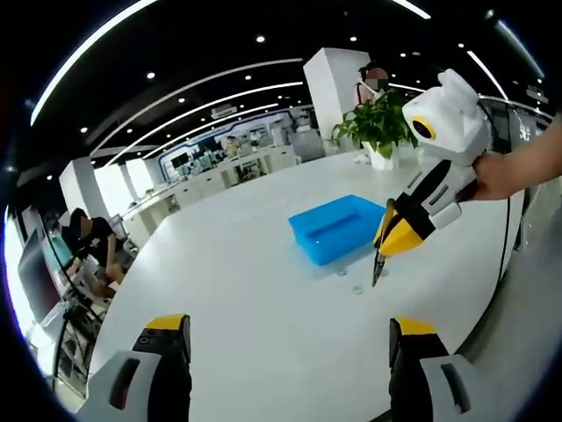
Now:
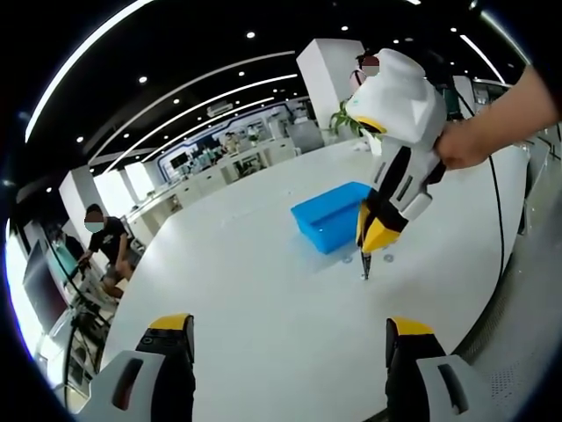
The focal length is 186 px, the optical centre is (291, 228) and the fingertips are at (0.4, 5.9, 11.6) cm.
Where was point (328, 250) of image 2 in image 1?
[323, 261]
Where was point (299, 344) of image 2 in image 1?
[294, 351]
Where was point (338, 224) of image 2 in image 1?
[335, 237]
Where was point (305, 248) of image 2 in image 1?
[301, 258]
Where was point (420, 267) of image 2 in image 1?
[421, 282]
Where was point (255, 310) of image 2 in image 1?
[250, 316]
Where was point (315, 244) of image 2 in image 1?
[310, 256]
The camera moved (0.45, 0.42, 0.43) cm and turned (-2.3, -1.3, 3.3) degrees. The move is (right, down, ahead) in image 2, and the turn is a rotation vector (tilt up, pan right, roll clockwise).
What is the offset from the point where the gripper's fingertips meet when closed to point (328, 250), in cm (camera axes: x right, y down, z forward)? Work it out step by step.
Same point in image 1: (323, 261)
Lens distortion: small
Corrected for the turn = (323, 261) rotated by (2.3, 1.3, -3.3) degrees = (329, 251)
Parallax in x = 329 - 328 = 1 px, too small to triangulate
Depth ≈ 30.8 cm
Right of the camera ≈ 6.3 cm
Down from the camera ≈ 3.6 cm
From the fingertips = (right, down, depth) - fingertips = (6.3, 3.6, 30.8) - (0.4, 5.9, 11.6) = (5.9, -2.3, 19.2) cm
Would closing now pinch that exact spot? no
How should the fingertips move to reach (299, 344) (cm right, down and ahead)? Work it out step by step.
Same point in image 1: (294, 351)
Lens distortion: too large to triangulate
Depth ≈ 19.5 cm
Right of the camera ≈ 1.0 cm
Down from the camera ≈ 14.0 cm
From the fingertips = (right, down, depth) - fingertips = (1.0, 14.0, 19.5) - (0.4, 5.9, 11.6) = (0.6, 8.1, 7.9) cm
Would closing now pinch that exact spot? no
